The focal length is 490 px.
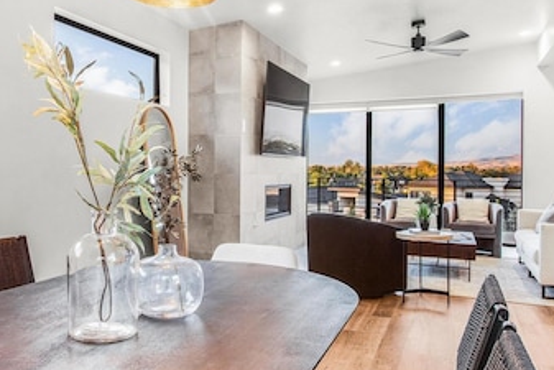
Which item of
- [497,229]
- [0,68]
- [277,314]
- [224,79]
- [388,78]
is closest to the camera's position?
[277,314]

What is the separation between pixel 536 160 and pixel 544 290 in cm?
285

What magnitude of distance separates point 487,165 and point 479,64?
149 cm

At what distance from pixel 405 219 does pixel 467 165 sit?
151 centimetres

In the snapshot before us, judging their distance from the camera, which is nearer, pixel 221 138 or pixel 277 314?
pixel 277 314

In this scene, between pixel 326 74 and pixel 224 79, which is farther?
pixel 326 74

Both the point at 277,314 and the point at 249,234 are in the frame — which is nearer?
the point at 277,314

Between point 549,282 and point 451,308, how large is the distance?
0.99m

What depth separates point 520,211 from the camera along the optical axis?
660 cm

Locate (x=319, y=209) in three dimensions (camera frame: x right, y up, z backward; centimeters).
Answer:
(68, -42, -869)

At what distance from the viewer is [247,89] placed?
5.24 metres

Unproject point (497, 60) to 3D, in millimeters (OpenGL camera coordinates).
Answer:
(3128, 1829, -7633)

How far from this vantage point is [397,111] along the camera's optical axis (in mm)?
8247

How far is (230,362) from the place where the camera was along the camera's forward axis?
1.09 meters

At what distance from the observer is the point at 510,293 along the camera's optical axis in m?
4.94

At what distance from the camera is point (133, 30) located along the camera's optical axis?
4.20 m

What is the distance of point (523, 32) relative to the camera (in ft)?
22.4

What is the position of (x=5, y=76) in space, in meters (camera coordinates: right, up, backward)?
(-1.65, 0.66, -2.75)

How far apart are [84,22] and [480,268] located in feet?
16.5

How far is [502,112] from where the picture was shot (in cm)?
778

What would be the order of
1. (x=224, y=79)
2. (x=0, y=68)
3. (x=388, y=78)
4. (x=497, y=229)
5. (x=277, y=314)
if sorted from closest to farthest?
(x=277, y=314), (x=0, y=68), (x=224, y=79), (x=497, y=229), (x=388, y=78)

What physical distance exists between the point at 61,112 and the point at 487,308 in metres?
1.12

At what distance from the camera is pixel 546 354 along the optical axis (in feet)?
11.1
